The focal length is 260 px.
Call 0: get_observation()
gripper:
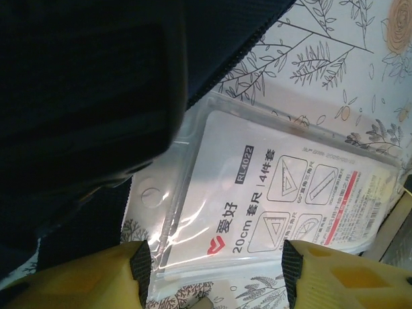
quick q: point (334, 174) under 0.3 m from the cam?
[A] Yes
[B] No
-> [A]
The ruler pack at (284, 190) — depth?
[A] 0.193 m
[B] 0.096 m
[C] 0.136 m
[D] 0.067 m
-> [C]
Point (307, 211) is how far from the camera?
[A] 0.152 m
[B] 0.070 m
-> [A]
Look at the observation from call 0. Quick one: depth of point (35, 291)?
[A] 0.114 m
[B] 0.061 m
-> [B]
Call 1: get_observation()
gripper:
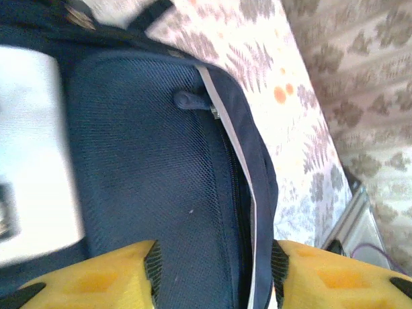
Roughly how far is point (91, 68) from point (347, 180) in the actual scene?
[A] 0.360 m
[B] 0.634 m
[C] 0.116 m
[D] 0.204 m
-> [B]
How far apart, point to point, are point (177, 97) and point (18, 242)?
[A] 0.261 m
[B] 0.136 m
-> [B]
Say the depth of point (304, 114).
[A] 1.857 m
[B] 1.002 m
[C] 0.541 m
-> [C]
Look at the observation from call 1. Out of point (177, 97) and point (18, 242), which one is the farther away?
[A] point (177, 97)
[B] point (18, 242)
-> [A]
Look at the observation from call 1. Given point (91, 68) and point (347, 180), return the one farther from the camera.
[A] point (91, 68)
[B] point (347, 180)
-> [B]
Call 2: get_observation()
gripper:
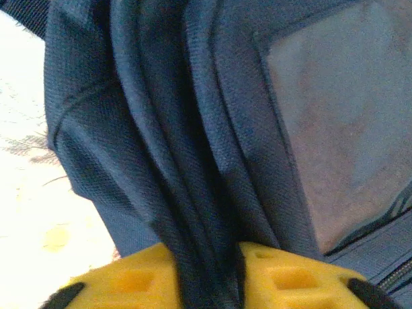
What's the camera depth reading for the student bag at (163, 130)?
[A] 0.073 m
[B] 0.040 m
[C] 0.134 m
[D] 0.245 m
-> [A]
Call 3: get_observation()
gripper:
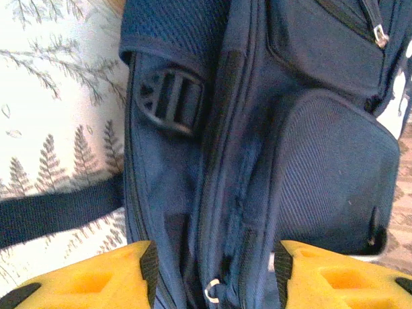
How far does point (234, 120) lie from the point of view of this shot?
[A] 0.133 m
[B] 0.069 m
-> [A]
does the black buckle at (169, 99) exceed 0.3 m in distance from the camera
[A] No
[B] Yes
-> [A]
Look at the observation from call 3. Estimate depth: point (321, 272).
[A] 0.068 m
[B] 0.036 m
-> [A]
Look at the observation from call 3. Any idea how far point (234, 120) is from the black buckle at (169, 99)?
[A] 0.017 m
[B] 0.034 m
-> [B]
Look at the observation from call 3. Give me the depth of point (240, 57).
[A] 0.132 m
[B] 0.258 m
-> [A]
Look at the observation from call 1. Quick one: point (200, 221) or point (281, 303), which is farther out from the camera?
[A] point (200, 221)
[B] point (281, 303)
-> [A]
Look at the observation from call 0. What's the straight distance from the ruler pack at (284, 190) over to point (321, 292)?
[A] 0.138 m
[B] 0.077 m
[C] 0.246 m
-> [B]
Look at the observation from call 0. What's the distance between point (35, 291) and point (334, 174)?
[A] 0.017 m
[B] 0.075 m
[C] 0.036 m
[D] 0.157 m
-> [D]
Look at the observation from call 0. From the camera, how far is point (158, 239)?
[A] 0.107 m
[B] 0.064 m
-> [A]
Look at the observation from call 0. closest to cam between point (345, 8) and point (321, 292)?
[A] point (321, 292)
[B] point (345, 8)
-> [A]
